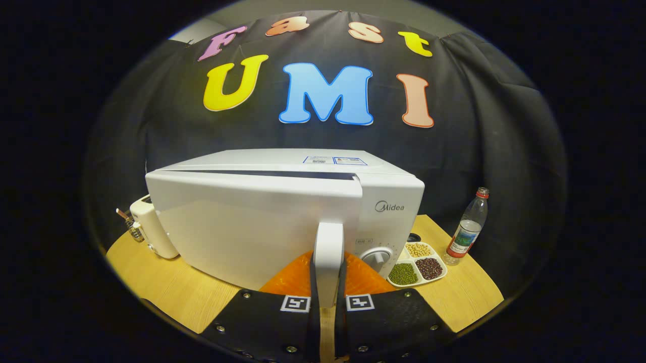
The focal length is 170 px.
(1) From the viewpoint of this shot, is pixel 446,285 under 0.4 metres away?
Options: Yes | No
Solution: Yes
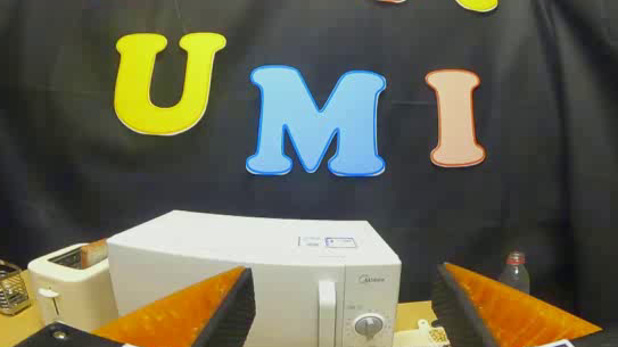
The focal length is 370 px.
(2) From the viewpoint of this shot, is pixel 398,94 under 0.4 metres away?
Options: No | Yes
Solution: No
